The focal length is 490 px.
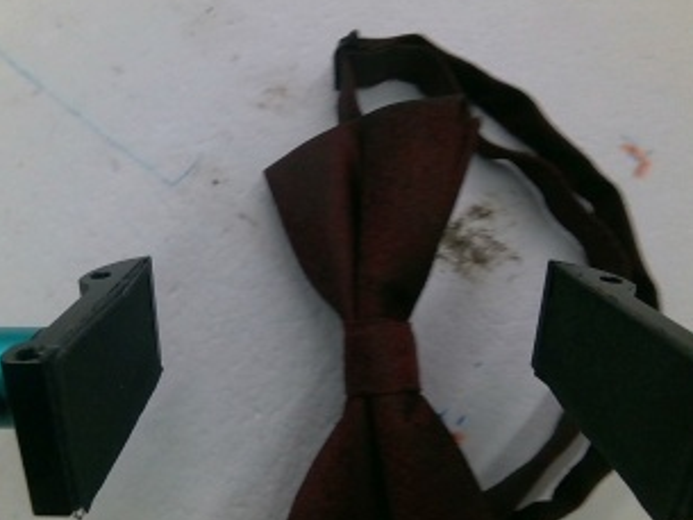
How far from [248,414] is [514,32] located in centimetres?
14.1

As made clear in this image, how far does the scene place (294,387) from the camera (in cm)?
12.9

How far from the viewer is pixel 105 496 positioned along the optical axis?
12.0 centimetres

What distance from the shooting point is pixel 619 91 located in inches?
6.18

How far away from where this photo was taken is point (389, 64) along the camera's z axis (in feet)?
0.49

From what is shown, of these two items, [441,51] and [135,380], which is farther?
[441,51]

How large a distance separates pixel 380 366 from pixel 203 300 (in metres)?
0.06

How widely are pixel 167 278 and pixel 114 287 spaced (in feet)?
0.18

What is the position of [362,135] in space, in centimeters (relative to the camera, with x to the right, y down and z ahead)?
(0.3, -2.7, 10.7)

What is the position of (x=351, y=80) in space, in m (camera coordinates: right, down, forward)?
(0.001, -0.053, 0.147)

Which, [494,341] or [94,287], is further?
[494,341]

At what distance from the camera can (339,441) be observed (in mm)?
93

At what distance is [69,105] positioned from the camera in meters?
0.15

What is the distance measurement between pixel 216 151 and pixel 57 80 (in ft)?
0.20

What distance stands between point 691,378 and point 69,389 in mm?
81

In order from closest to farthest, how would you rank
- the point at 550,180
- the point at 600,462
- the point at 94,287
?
the point at 94,287, the point at 600,462, the point at 550,180

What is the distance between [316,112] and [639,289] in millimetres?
100

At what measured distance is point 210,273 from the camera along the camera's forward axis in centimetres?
13.6

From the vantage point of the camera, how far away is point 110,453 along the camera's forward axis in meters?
0.07

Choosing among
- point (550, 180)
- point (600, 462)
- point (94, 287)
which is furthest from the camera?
point (550, 180)

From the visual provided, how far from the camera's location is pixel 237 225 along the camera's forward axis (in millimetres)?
140

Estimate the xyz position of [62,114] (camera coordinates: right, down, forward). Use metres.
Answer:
(-0.090, -0.046, 0.147)
